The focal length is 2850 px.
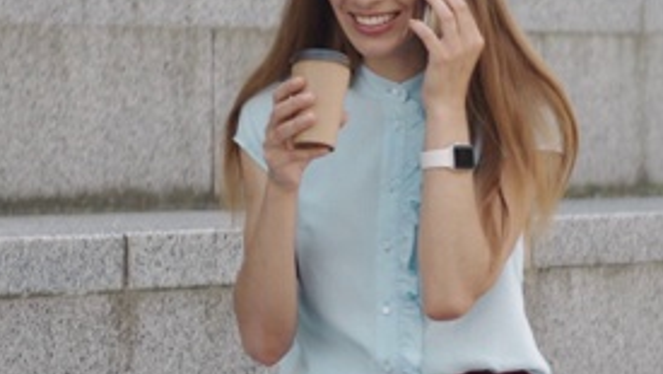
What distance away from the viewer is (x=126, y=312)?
627 cm

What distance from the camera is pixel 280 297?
17.3ft

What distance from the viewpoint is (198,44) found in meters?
7.31

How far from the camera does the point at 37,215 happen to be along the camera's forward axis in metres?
6.99

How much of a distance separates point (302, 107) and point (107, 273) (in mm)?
1451

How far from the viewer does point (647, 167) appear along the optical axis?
8300 mm

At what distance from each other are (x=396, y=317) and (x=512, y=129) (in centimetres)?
42

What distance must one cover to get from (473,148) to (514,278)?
28cm

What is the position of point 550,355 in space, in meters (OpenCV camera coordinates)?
(0.54, 0.42, 7.00)

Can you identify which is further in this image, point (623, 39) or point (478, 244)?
point (623, 39)

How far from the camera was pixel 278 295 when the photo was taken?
5.25m

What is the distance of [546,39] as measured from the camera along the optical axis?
800cm

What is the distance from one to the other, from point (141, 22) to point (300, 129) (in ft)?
7.89

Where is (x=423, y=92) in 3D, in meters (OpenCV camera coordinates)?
(0.17, -0.18, 5.43)

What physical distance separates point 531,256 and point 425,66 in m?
1.35

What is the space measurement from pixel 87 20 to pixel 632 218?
1.45 meters

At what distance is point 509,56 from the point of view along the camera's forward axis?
18.0 feet

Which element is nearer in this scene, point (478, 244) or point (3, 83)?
point (478, 244)

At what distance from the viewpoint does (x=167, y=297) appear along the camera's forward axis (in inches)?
249

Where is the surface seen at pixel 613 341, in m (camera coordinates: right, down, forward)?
(0.71, 0.39, 7.17)
